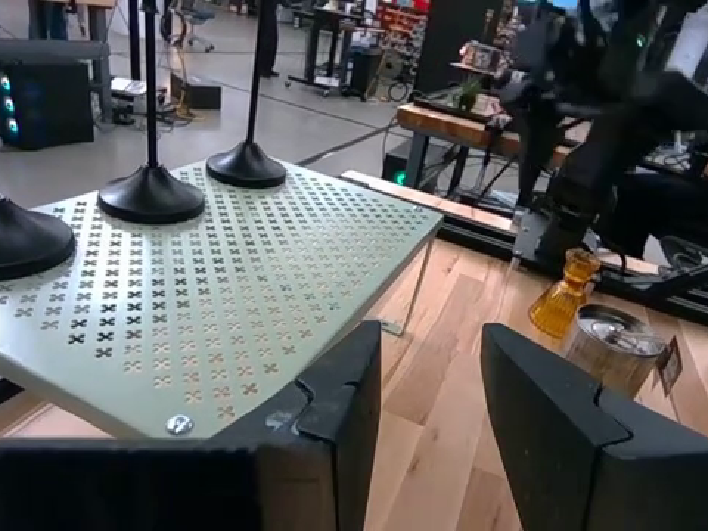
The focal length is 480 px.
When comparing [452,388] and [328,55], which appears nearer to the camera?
[452,388]

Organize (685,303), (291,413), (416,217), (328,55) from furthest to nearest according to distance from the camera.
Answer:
(328,55), (685,303), (416,217), (291,413)

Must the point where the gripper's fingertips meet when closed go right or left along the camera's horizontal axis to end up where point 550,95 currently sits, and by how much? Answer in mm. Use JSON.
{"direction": "right", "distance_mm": 167}

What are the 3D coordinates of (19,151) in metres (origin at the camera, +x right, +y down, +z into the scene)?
(-1.939, -0.666, 2.923)

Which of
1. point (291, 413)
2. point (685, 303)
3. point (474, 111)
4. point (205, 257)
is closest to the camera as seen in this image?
point (291, 413)

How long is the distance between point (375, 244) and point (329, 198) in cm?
8.6

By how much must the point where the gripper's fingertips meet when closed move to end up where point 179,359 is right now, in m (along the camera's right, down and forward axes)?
(-0.099, 0.023, 0.117)

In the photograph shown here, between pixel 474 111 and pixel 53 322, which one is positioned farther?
pixel 474 111

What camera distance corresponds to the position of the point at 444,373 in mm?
456

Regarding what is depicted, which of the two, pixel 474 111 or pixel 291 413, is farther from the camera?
pixel 474 111

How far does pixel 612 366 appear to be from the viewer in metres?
0.390

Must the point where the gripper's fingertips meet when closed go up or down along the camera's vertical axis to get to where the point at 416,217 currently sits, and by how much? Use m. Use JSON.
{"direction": "up", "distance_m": 0.063}

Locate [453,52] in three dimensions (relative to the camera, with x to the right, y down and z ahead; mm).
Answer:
(434, -924, 2041)

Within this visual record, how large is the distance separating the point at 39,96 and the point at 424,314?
10.597 ft

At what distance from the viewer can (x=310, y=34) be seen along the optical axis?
508.0cm

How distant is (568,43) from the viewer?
370 mm

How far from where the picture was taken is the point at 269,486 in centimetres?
3.9

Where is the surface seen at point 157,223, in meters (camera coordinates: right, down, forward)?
(-0.133, -0.028, 0.335)

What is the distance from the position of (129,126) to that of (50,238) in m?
3.858

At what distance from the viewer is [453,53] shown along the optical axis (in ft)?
6.692

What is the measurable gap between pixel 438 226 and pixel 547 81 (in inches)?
6.47

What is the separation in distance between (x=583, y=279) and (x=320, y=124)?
4.128 metres

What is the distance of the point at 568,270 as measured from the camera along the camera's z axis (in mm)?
535

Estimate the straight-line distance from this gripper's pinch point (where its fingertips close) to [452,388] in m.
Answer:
0.351

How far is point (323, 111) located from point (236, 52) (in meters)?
1.488

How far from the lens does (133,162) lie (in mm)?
3079

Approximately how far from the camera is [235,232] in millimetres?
347
